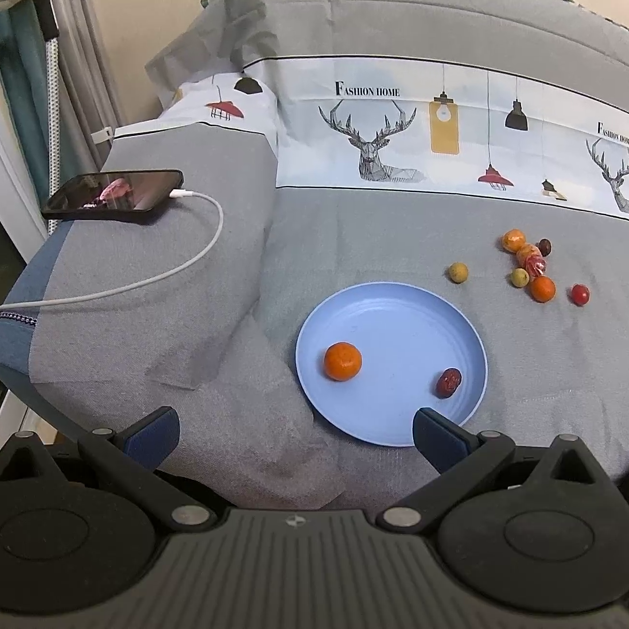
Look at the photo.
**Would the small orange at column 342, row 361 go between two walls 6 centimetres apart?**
Yes

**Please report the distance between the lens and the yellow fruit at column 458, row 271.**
Roughly 43.3 centimetres

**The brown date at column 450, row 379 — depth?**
Roughly 33.0 centimetres

